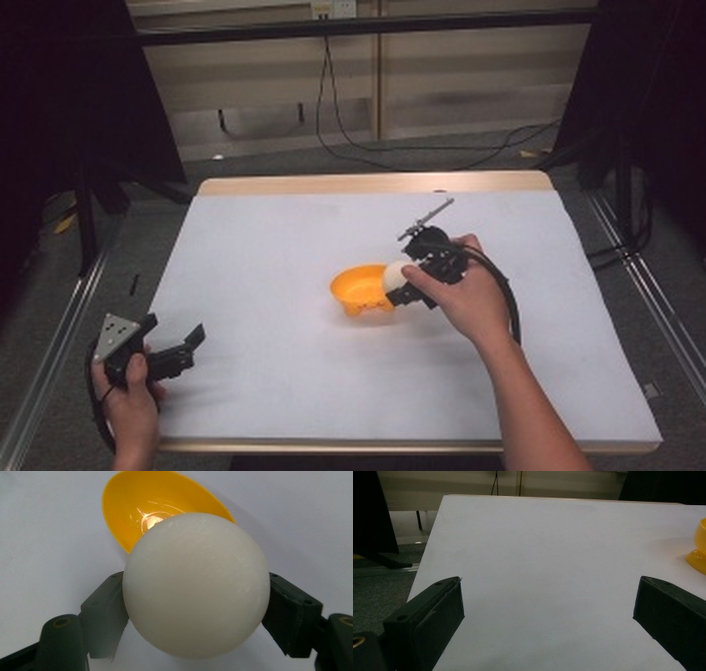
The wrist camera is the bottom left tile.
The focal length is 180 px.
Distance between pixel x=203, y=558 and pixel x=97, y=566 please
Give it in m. Going straight from pixel x=203, y=558 to pixel x=97, y=566 covers 0.162 meters.
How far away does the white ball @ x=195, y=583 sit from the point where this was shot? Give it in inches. From the lens, the white ball @ x=195, y=583 is about 2.7 inches away.
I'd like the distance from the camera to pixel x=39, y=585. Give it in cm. Pixel x=39, y=585 is at a depth of 20.4 centimeters.
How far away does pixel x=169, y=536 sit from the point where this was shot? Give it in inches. Pixel x=169, y=536 has a depth from the camera of 2.8 inches.
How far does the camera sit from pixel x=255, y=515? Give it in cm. Relative to the camera, pixel x=255, y=515 sits at a depth of 18.4 centimeters.
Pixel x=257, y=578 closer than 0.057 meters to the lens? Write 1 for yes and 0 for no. 0
